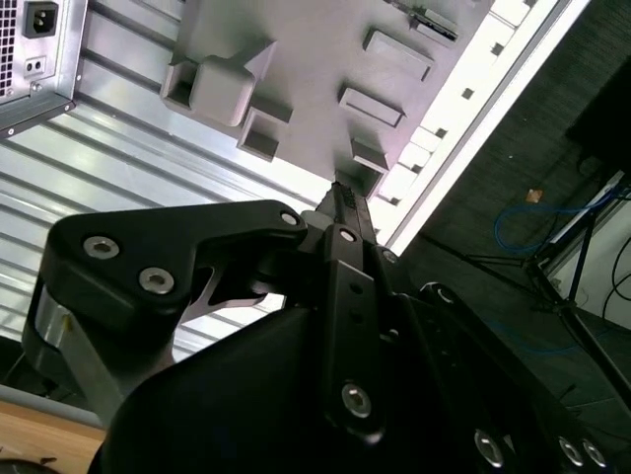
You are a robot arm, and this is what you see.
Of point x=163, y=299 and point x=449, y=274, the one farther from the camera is point x=449, y=274.
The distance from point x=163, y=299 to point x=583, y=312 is 68 inches.
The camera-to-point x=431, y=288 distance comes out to 5 inches.
